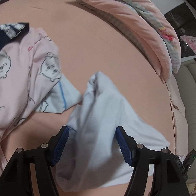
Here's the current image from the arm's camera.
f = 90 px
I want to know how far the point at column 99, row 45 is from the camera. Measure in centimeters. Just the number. 25.5
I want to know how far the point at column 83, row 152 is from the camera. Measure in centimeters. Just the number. 10.3
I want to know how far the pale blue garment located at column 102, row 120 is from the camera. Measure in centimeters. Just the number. 11.6
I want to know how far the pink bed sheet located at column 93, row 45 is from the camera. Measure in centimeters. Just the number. 24.0
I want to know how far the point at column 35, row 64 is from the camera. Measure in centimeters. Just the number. 9.7
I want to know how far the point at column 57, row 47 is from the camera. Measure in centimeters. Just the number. 11.8
